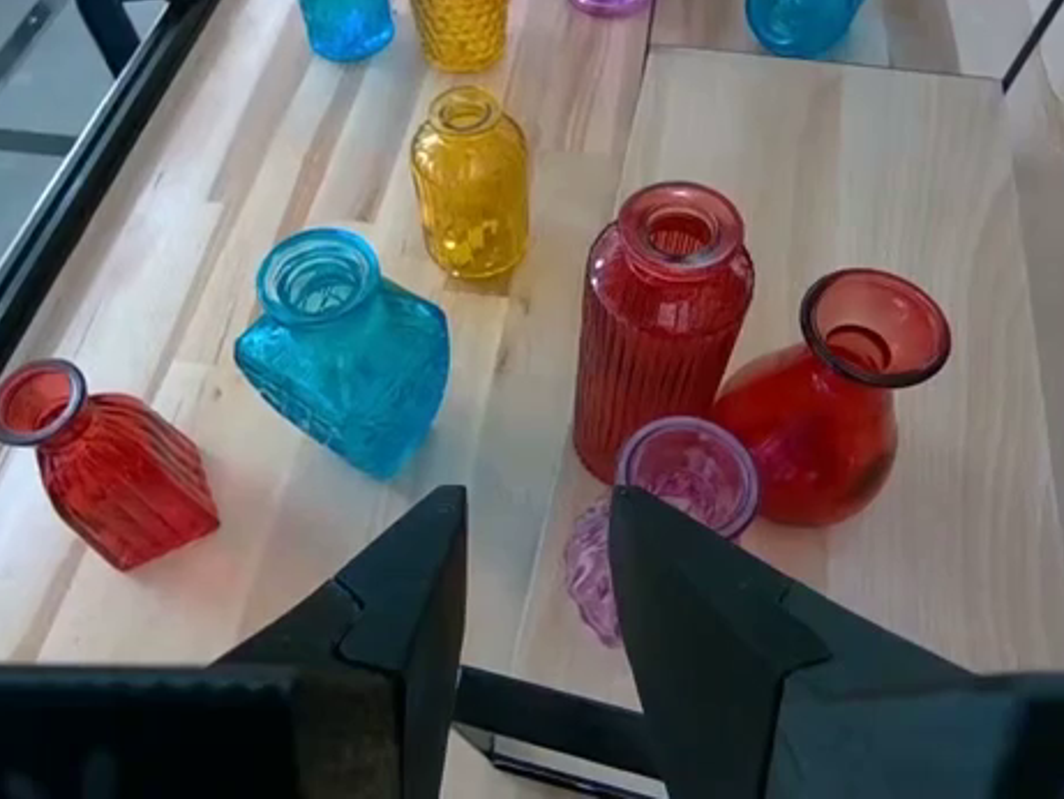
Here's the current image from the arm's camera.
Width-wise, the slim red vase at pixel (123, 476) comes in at 5.5 cm.
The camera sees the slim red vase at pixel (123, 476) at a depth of 30.8 cm.
